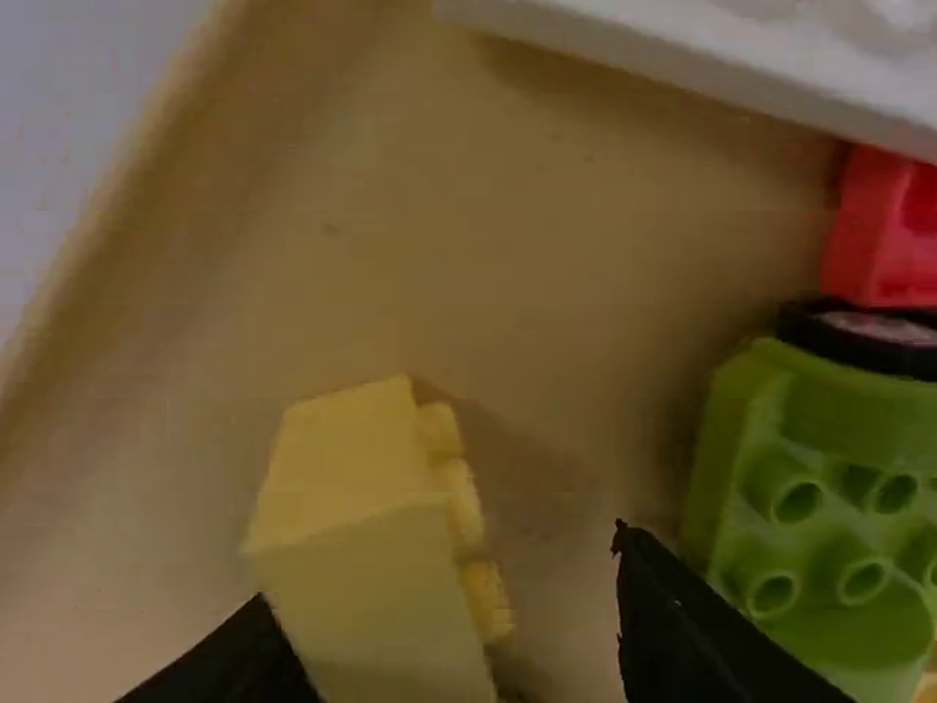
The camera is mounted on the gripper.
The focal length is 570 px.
(1) Check whether the pale yellow brick at [360, 485] sits less than 2 centimetres away from the jaw tips. True or false?
Solution: false
